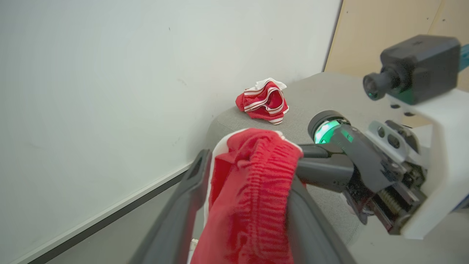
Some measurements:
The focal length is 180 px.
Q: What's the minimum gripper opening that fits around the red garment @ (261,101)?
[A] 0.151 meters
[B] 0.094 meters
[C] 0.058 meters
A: A
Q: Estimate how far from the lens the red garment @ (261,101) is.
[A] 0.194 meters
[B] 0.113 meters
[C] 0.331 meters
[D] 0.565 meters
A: D
